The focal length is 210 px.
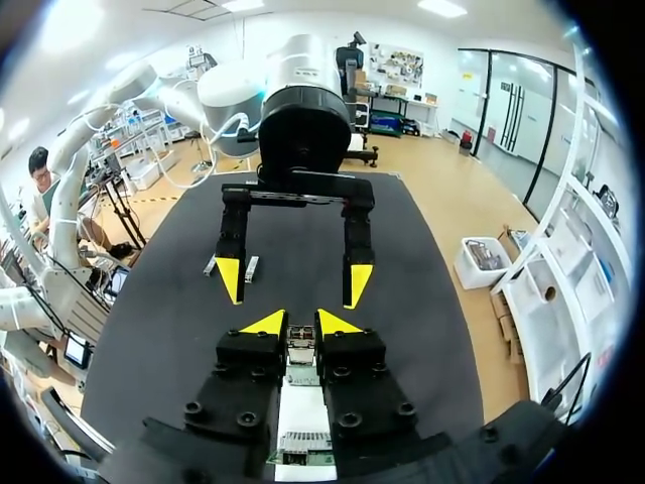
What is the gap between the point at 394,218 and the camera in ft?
1.503

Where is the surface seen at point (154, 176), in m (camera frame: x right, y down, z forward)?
(-2.209, -0.833, 2.372)

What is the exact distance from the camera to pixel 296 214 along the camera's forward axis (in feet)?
1.564

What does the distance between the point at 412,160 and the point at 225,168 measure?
2.315m

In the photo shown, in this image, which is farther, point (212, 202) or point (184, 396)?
point (212, 202)

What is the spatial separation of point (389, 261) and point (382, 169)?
2078 millimetres

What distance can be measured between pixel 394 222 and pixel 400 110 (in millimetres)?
3738

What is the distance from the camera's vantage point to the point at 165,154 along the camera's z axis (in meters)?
2.651

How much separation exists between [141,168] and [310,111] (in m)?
3.474

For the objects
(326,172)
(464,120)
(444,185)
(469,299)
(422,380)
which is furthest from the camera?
(464,120)

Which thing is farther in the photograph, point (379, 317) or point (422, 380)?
point (379, 317)

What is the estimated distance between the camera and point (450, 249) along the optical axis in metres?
1.336

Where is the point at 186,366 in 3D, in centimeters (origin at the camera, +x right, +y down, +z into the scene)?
(-18.1, 19.5, 23.2)

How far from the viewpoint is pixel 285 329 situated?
97mm

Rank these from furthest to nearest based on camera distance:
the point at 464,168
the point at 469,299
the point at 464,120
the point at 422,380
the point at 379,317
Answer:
1. the point at 464,120
2. the point at 464,168
3. the point at 469,299
4. the point at 379,317
5. the point at 422,380

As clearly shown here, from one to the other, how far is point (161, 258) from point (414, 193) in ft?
6.714

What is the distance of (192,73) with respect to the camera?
2.386m

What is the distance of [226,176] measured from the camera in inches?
24.68

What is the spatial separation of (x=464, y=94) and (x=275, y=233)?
14.976ft

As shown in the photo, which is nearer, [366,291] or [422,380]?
[422,380]

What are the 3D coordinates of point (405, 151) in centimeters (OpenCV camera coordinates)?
(136.6, -118.5, 263.6)

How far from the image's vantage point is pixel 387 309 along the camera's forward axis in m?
0.303

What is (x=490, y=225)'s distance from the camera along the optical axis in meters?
1.502
